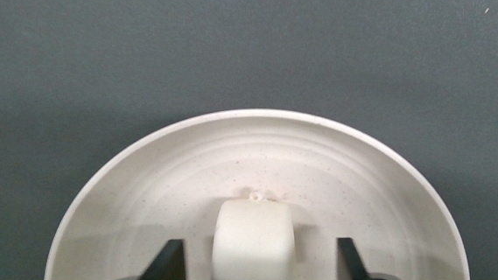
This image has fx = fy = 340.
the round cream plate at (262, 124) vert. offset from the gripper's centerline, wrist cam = Up 0.069 metres.
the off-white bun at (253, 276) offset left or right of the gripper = Left 0.002 metres.
